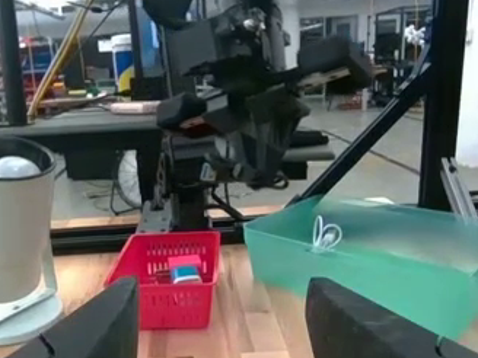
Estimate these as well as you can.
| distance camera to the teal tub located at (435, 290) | 41 cm |
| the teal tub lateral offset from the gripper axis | Right: 21 cm |
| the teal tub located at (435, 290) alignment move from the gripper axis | Right: 21 cm, then down: 15 cm |
